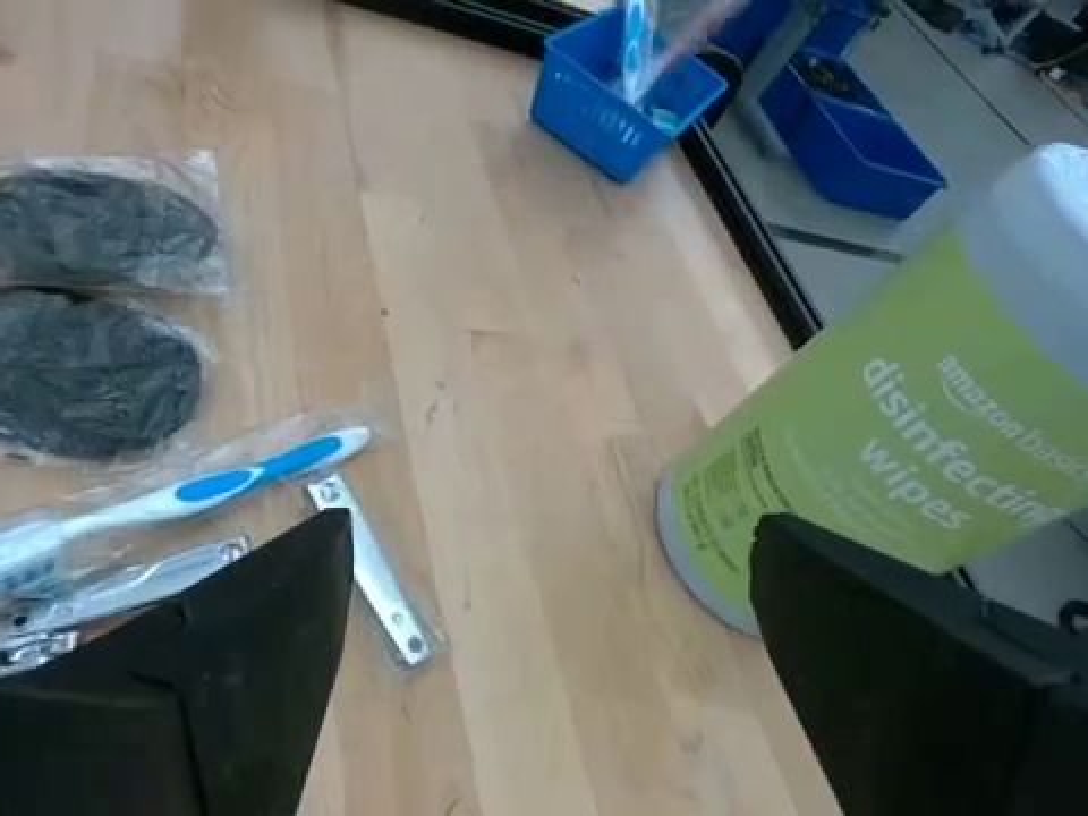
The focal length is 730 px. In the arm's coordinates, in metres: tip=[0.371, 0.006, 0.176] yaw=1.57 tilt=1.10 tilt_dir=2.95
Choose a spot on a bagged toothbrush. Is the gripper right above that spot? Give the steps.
Bagged toothbrush: at (157, 504)
Going straight down, the gripper lands at: (320, 797)
Offset right in the image: about -0.073 m
Offset up in the image: about 0.086 m
Image right, in the arm's axes = (cos(yaw), sin(yaw)) = (cos(1.57), sin(1.57)) = (0.001, 1.000)
Image up, in the arm's axes = (-sin(yaw), cos(yaw)) = (-1.000, 0.001)
Move = offset right * image right + offset up * image up = -0.073 * (0.001, 1.000) + 0.086 * (-1.000, 0.001) = (-0.086, -0.073) m
Target = tip + move = (0.371, 0.006) + (-0.086, -0.073) = (0.285, -0.067) m
Distance to move = sqrt((-0.086)^2 + (-0.073)^2) = 0.113 m
Lined up (within 0.02 m)? 0.113 >= 0.02, so no
